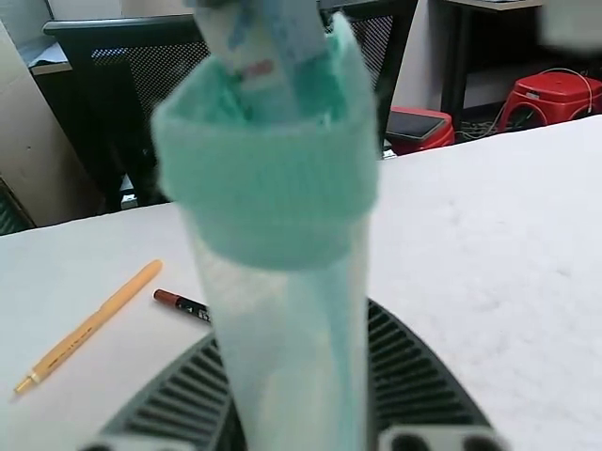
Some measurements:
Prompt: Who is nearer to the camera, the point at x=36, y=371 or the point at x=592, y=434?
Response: The point at x=592, y=434

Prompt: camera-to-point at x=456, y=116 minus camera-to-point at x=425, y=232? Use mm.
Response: 1767 millimetres

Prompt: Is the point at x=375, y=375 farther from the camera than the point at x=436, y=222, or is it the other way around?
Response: The point at x=436, y=222

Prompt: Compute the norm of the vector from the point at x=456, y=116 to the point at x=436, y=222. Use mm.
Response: 1956 millimetres

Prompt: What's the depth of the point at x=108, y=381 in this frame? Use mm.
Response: 280 millimetres

